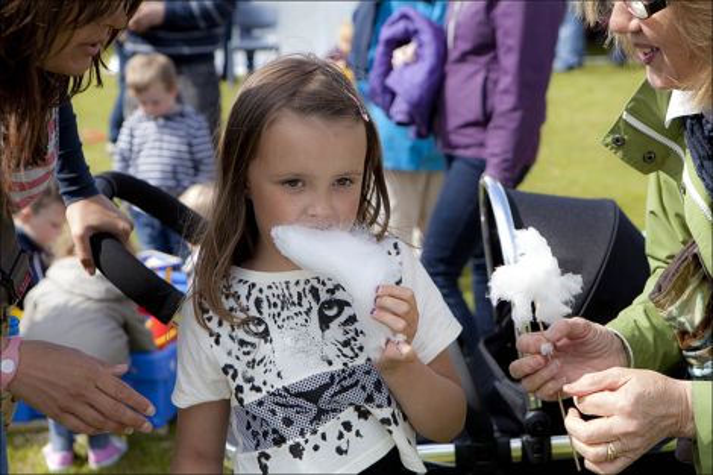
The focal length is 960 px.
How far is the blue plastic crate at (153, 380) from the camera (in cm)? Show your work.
Edge pixels: (158, 349), (156, 428)
True span ≈ 33.7 cm
Span in pixels = sqrt((158 - 156)^2 + (428 - 349)^2) = 79 px
Depth = focal length * true span / span in pixels = 960 * 33.7 / 79 = 409.5 cm
